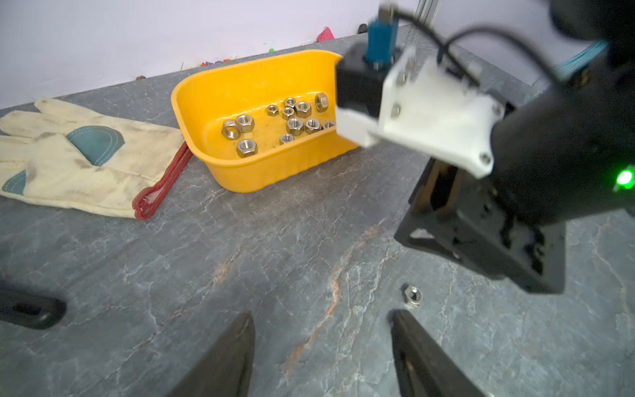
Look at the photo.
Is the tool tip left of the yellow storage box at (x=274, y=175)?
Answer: no
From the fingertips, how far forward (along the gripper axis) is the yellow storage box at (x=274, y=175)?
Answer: 17.8 cm
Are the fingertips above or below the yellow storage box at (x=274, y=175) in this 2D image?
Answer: below
